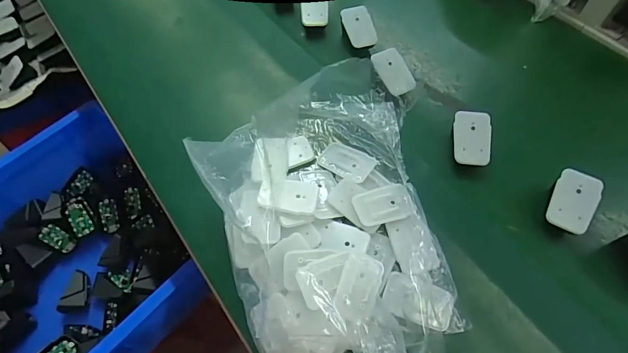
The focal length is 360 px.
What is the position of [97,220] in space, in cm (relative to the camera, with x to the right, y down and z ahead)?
(-39.8, 8.2, 65.8)

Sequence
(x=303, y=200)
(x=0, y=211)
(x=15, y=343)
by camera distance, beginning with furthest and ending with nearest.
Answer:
(x=0, y=211)
(x=15, y=343)
(x=303, y=200)

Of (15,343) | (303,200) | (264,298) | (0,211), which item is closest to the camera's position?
(264,298)

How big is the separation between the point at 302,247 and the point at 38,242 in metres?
0.53

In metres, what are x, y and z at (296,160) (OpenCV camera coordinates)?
(-0.022, -0.020, 0.460)

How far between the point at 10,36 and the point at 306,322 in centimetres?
89.0

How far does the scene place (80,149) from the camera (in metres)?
0.66

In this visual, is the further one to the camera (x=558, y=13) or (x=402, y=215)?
(x=558, y=13)

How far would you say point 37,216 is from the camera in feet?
2.11

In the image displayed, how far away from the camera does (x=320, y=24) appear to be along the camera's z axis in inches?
22.83

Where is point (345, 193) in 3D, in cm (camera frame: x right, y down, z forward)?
(3.7, 2.1, 43.3)

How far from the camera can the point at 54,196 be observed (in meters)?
0.66

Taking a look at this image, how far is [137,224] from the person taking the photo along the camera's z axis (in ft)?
2.15

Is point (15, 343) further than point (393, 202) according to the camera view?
Yes

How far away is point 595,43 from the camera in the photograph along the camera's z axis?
1.942 feet

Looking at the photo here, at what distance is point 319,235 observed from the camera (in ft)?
1.35

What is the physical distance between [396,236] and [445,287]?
0.240 ft

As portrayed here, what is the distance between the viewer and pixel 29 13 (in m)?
0.79

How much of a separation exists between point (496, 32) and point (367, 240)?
526 mm

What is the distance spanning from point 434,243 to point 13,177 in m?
0.68

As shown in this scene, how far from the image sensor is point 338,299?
36.2 cm

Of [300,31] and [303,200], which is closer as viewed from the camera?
[303,200]

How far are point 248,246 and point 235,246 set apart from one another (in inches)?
0.61
